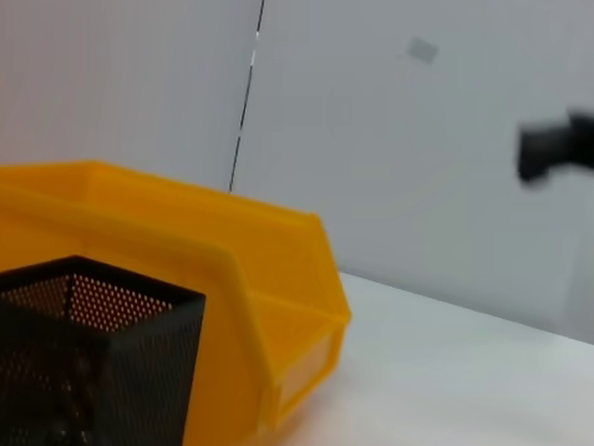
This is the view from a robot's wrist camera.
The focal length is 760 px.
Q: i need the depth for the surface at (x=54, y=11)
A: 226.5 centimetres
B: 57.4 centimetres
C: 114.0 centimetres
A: B
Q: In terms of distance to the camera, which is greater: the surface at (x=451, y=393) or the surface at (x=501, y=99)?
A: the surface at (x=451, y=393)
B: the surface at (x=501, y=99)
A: B
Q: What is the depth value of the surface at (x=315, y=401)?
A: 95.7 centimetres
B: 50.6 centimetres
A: B
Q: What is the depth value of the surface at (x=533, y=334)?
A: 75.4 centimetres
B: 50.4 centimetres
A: A
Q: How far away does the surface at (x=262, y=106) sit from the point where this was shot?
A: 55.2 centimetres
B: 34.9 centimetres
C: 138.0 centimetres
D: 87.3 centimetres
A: D
